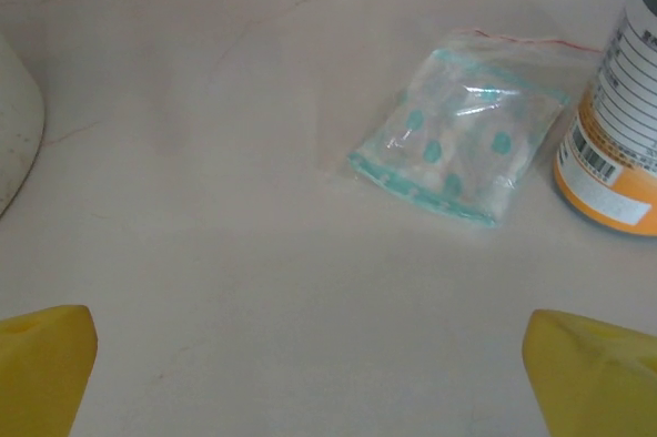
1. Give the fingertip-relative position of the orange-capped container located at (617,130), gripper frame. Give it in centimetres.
right by 9.5 cm, up by 2.4 cm, forward by 5.8 cm
